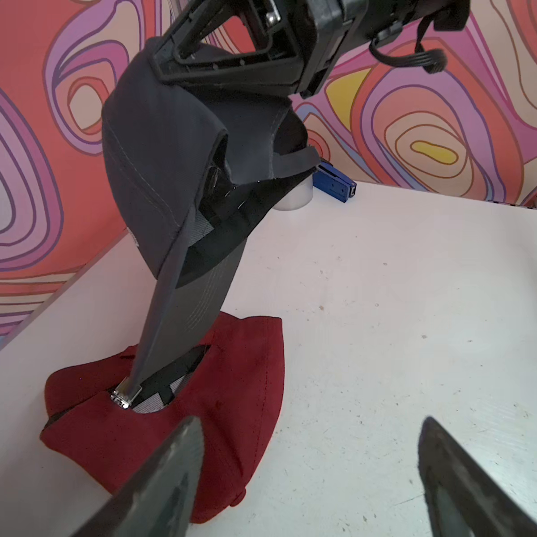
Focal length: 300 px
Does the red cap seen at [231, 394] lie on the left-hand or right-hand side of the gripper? Left.
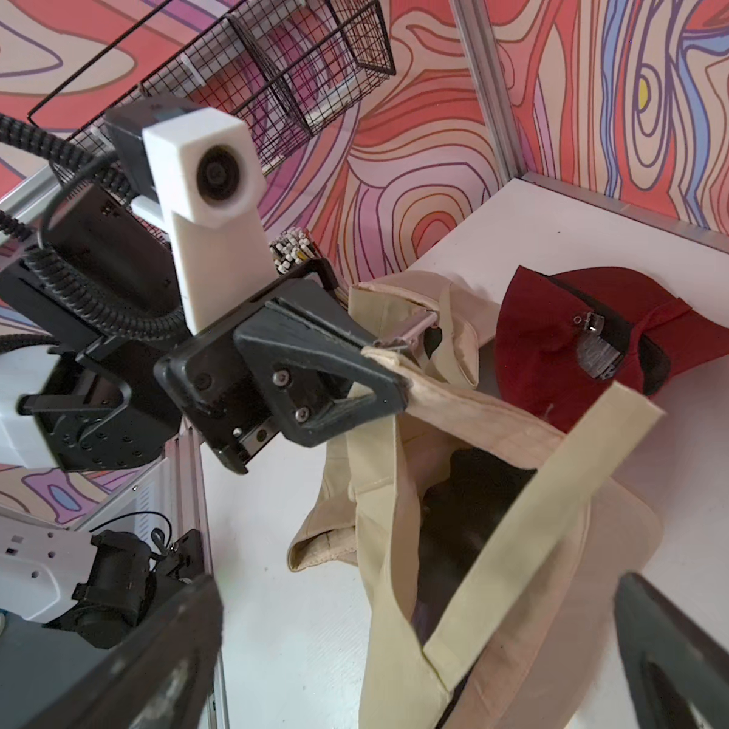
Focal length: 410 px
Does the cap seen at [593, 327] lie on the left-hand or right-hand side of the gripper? Right.
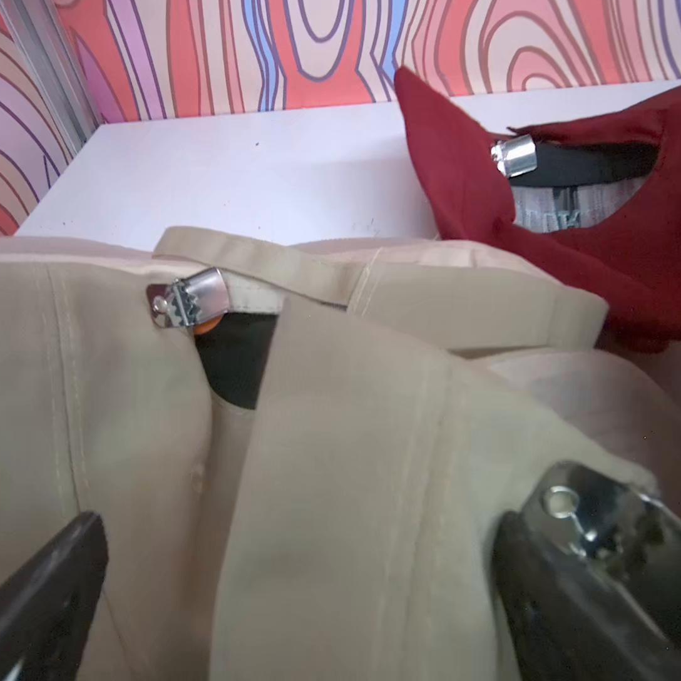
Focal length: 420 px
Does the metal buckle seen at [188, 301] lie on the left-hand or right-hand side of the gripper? Left.
